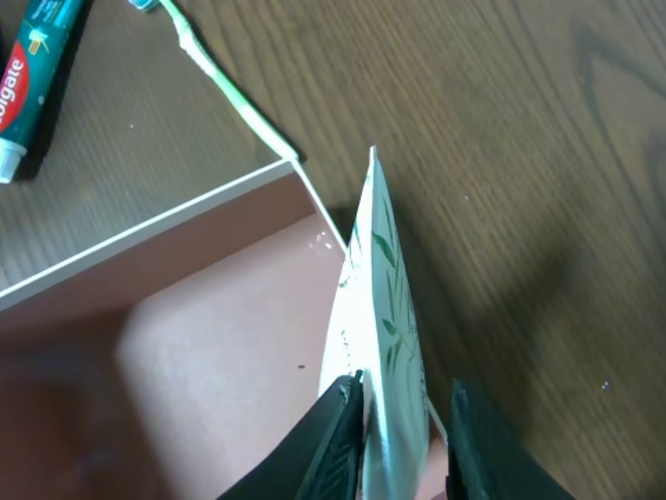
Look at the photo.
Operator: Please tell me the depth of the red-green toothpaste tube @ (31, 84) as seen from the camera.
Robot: 28.1 cm, roughly.
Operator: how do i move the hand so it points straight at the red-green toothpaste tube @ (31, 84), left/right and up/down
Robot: Approximately 23.5 cm left and 4.8 cm up.
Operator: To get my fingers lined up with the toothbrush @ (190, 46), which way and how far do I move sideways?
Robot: 14.5 cm left to line up with the toothbrush @ (190, 46).
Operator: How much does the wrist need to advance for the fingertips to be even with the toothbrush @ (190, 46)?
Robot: 26.1 cm or so.
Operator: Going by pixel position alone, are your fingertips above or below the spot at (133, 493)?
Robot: The fingertips appear above the spot at (133, 493) in the frame.
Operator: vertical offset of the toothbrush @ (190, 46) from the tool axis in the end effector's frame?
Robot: Offset is 6.9 cm up.
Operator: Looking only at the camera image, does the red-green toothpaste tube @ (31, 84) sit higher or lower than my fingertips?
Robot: The red-green toothpaste tube @ (31, 84) is higher in the camera image.
